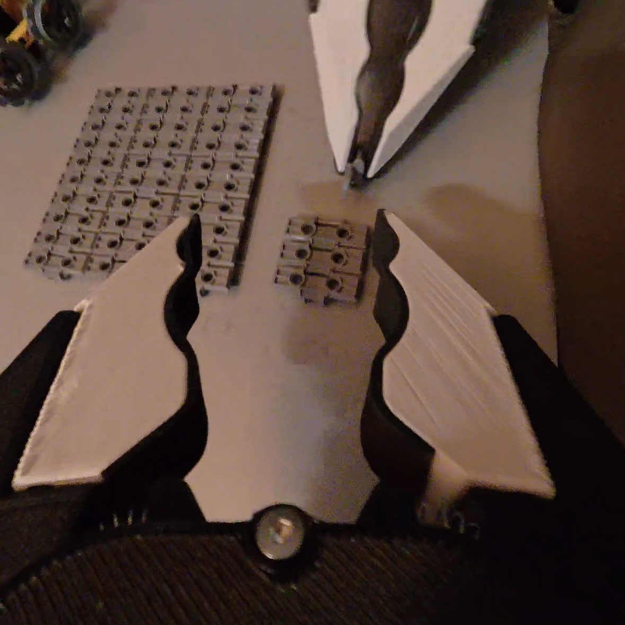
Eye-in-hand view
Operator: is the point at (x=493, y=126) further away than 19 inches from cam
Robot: no
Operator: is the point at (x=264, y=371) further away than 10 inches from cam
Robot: no
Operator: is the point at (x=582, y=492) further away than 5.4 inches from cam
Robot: no
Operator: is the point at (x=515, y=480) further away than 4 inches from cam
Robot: no
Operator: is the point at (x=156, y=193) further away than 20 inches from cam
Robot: no
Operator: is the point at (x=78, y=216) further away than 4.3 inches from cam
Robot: yes
